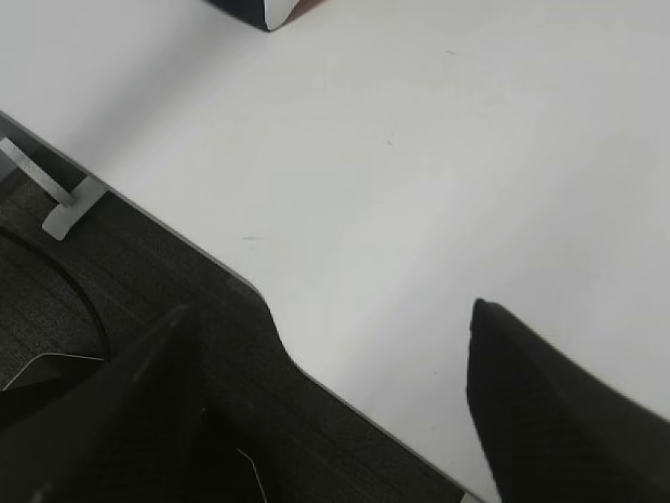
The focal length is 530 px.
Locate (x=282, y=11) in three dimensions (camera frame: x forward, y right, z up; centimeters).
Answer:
(42.2, -4.2, 19.3)

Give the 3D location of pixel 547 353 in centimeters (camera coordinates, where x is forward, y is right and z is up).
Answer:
(9.5, 3.8, -1.8)

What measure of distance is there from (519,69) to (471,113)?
5.8 cm

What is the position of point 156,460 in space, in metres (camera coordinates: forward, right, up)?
(0.094, -0.031, -0.036)

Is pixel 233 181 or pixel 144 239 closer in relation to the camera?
pixel 233 181

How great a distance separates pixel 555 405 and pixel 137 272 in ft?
4.841

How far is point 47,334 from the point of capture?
140.2 cm

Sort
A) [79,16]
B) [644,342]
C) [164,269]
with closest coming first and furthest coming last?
[644,342] < [79,16] < [164,269]

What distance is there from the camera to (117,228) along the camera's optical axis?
4.909 feet

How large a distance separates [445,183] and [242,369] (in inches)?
41.95

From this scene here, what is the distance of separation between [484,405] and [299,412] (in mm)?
1234

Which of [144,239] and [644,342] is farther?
[144,239]

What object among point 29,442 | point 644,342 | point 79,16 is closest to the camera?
point 29,442

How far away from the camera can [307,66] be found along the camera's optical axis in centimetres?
41.0

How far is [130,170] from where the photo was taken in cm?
37.4

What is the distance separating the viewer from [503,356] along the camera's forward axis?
9.9cm

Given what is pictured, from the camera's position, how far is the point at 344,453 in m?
1.251

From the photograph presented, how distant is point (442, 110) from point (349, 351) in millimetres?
193

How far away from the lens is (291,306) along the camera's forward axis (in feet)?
1.101

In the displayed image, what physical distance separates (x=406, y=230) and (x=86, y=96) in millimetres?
259

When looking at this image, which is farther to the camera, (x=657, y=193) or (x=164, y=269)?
(x=164, y=269)

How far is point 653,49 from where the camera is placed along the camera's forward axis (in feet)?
1.354

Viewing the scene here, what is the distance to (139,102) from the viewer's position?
397 mm
